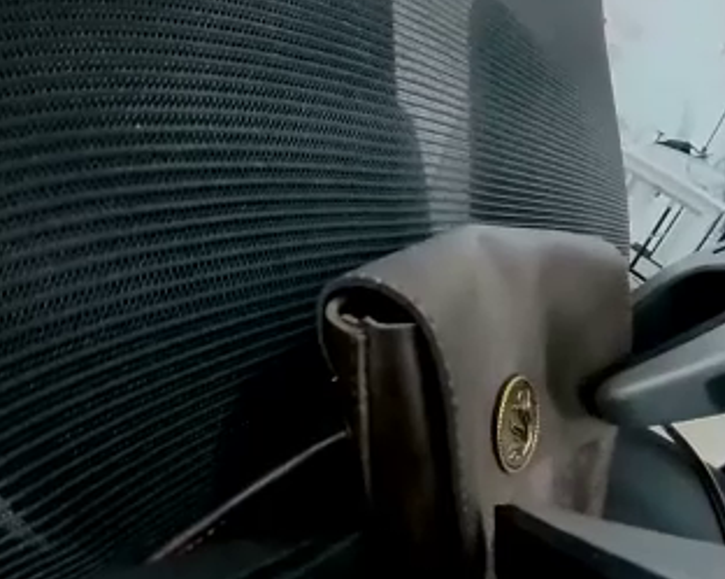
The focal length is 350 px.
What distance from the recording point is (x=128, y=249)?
0.253ft

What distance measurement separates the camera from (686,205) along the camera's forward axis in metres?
1.07

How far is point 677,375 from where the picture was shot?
92 mm

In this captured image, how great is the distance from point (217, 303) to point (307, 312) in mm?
30

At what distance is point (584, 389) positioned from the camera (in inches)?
4.51

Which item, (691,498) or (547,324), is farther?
(691,498)

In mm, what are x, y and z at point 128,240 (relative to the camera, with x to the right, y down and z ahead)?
(-54, -12, 77)

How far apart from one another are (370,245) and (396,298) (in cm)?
5.1

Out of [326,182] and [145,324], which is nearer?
[145,324]

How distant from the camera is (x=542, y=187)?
182mm

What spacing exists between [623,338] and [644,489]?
19.5 cm

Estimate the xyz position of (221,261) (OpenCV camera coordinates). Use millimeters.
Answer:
(-36, -8, 91)

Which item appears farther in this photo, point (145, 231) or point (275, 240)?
point (275, 240)

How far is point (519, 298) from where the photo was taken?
0.330 feet

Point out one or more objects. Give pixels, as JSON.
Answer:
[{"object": "mesh backrest", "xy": [135, 143]}]

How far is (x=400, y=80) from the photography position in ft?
0.41

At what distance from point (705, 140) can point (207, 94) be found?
11.221ft

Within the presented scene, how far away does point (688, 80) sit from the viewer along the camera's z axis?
1.46 m
